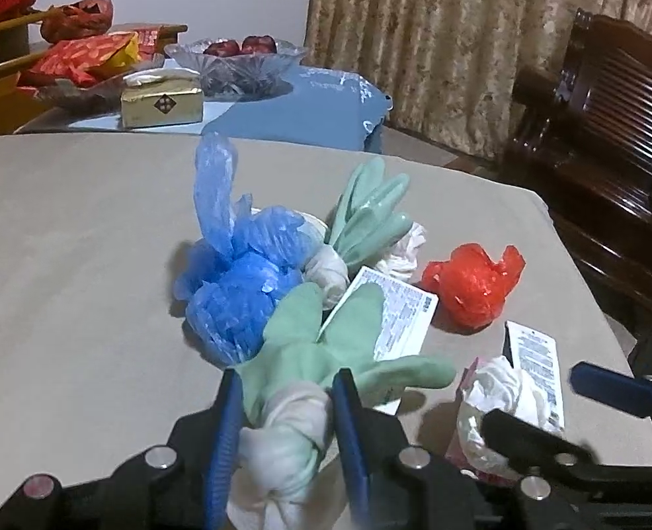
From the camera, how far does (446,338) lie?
0.274 meters

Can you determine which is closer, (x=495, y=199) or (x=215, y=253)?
(x=215, y=253)

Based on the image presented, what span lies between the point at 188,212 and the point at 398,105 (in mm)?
2139

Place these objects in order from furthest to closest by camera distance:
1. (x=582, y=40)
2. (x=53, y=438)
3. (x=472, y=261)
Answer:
(x=582, y=40) → (x=472, y=261) → (x=53, y=438)

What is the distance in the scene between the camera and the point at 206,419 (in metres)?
0.093

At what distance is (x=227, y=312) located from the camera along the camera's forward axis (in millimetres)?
221

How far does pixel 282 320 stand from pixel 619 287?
132.5cm

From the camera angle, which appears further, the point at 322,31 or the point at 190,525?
the point at 322,31

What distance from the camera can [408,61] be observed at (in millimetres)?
2067

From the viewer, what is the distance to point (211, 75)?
0.635 metres

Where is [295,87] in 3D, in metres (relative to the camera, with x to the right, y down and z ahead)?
(-0.057, -0.364, 0.780)

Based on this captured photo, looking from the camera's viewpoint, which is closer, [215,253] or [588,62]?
[215,253]

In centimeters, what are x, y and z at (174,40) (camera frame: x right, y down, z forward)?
(-52.6, -82.1, 123.9)

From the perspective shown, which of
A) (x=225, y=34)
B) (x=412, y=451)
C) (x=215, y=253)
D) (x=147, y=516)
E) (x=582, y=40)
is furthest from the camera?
(x=225, y=34)

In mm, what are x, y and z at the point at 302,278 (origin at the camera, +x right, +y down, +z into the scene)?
(-14, 8, 244)

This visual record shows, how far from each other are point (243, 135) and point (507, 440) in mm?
487

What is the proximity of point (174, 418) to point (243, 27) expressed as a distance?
2.276m

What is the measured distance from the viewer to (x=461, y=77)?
195.0cm

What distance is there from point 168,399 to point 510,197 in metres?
0.466

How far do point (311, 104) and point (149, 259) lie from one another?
1.630 feet

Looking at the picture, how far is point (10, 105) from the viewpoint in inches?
33.60

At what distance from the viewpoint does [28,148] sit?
46.1 centimetres

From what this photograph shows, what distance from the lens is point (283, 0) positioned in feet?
6.771
